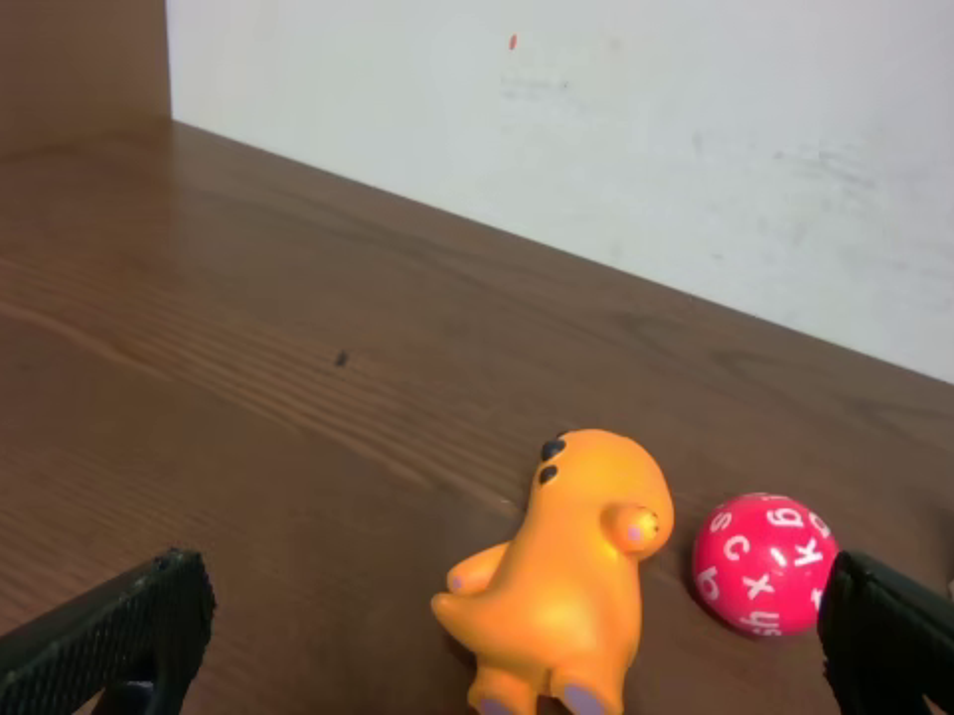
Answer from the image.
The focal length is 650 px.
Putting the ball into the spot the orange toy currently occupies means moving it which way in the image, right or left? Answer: Left.
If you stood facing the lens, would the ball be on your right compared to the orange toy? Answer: No.
